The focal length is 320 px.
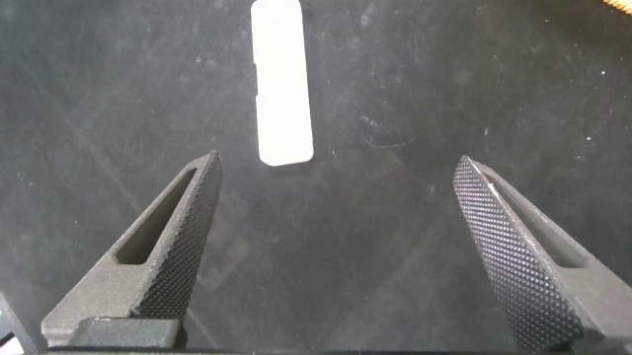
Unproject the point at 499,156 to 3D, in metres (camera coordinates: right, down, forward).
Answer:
(0.114, -0.015, 0.197)

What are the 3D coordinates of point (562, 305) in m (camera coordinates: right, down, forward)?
(0.052, 0.026, 0.067)

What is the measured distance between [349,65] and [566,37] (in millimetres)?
135

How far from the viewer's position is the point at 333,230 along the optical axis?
215 mm

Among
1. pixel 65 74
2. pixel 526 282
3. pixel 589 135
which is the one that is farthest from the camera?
pixel 65 74

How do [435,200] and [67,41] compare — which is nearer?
[435,200]

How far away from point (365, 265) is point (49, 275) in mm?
267

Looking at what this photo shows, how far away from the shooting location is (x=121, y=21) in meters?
0.286

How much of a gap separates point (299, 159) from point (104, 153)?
0.175 metres

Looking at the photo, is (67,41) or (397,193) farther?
(67,41)

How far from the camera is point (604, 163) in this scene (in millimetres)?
183

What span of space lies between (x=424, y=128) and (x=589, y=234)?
0.362 feet

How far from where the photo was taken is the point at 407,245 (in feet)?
0.665

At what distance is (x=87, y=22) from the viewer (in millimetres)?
297

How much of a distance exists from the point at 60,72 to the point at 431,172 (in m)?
0.339

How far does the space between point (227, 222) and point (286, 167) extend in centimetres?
6.0

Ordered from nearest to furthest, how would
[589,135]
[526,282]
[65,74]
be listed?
[526,282] < [589,135] < [65,74]

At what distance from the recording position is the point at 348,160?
0.719ft

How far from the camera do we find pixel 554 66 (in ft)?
0.642

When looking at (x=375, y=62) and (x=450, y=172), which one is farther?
(x=375, y=62)

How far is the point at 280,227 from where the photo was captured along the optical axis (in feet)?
0.737

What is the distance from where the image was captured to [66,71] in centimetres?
29.5

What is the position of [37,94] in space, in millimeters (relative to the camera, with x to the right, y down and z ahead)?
(-263, -82, 301)
